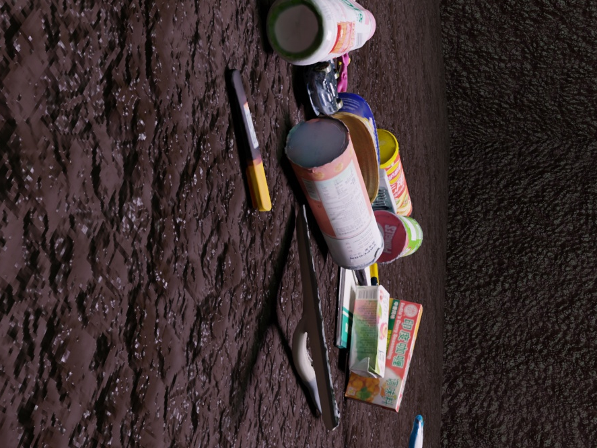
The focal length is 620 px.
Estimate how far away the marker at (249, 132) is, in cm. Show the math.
Edges: (233, 69), (263, 211)
Actual size parallel to the image plane ~ 12.1 cm
Size in the image = sqrt((263 - 233)**2 + (211 - 69)**2) = 145 px
Depth = focal length * actual size / size in the image = 620 * 12.1 / 145 = 51.7 cm
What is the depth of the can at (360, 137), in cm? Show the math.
Edges: (338, 93), (378, 181)
Actual size parallel to the image plane ~ 11.9 cm
Size in the image = sqrt((378 - 338)**2 + (181 - 93)**2) = 97 px
Depth = focal length * actual size / size in the image = 620 * 11.9 / 97 = 76.1 cm
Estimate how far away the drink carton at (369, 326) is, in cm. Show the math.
Edges: (373, 286), (366, 377)
Actual size parallel to the image plane ~ 12.9 cm
Size in the image = sqrt((373 - 366)**2 + (377 - 286)**2) = 91 px
Depth = focal length * actual size / size in the image = 620 * 12.9 / 91 = 87.9 cm
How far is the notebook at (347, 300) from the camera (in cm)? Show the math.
Edges: (349, 269), (345, 348)
Actual size parallel to the image plane ~ 12.0 cm
Size in the image = sqrt((349 - 345)**2 + (348 - 269)**2) = 79 px
Depth = focal length * actual size / size in the image = 620 * 12.0 / 79 = 94.2 cm
